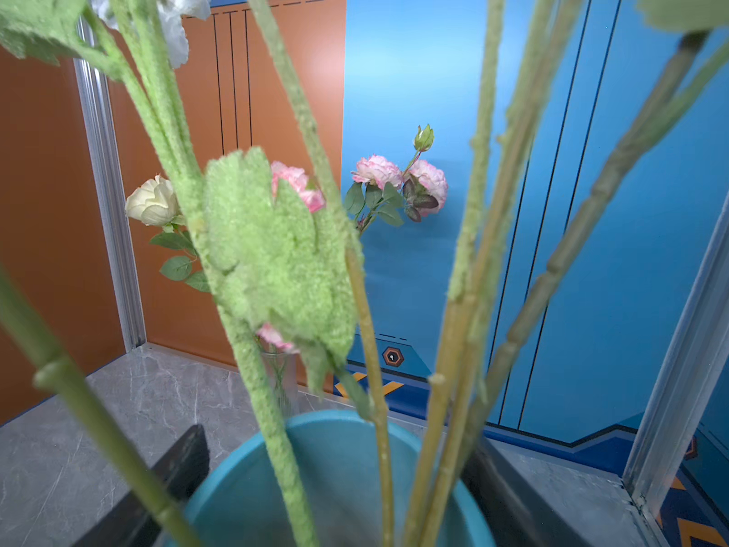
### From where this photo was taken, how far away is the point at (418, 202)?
The depth is 46.4 centimeters.

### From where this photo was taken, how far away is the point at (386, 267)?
The depth is 63.4 centimeters.

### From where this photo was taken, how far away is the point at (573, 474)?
The depth is 60.1 centimeters.

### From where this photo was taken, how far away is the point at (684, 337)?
The depth is 53.7 centimeters.

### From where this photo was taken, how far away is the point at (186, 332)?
The depth is 82.2 centimeters.

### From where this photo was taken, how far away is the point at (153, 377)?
The depth is 70.8 centimeters.

